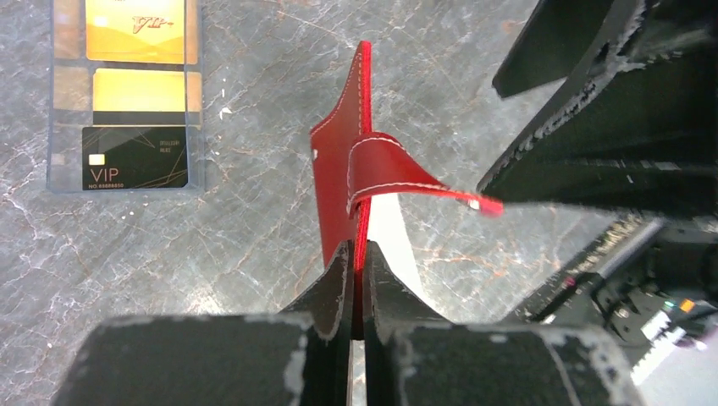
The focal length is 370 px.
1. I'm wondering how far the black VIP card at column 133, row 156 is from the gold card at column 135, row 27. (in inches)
~5 in
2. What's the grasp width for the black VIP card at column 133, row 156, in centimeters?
Maybe 5 cm.
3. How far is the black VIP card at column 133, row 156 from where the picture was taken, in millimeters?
It's roughly 299 mm from the lens.
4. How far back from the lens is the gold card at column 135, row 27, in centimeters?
The camera is 32 cm from the gold card at column 135, row 27.
